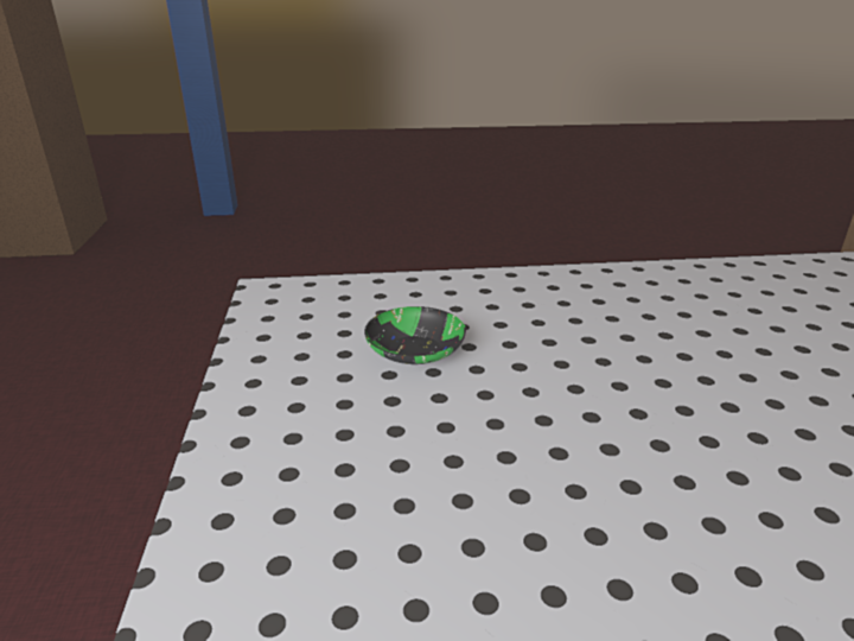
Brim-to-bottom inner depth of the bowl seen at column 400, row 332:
2.0cm
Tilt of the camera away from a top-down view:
61 deg
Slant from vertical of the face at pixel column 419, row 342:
90 deg
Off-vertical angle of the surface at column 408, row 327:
56 deg
